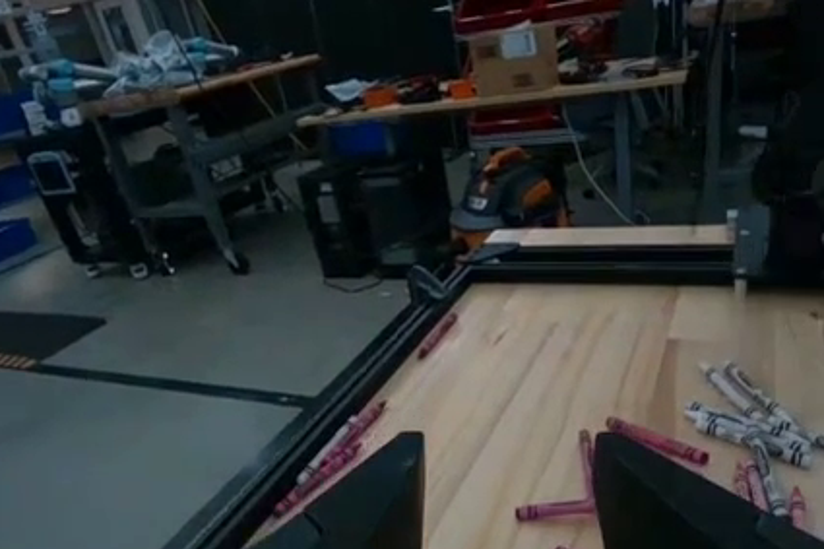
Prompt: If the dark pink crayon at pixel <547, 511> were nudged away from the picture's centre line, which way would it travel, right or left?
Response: right

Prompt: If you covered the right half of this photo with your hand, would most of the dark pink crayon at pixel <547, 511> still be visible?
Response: no

